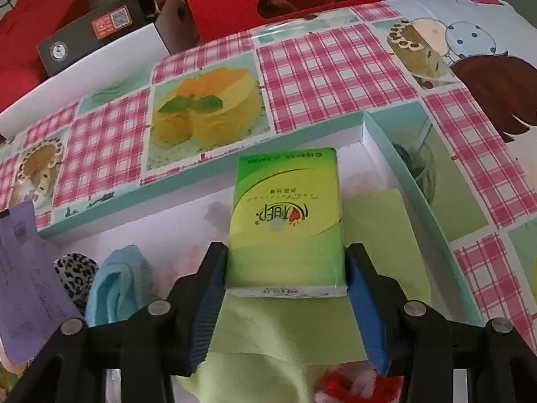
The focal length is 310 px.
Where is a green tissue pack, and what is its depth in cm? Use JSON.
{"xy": [287, 233], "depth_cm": 11.6}
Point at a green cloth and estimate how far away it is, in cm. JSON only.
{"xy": [270, 350], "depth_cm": 12.4}
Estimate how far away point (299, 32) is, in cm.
31.1
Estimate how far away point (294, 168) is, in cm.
13.2
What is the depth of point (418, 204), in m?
0.16
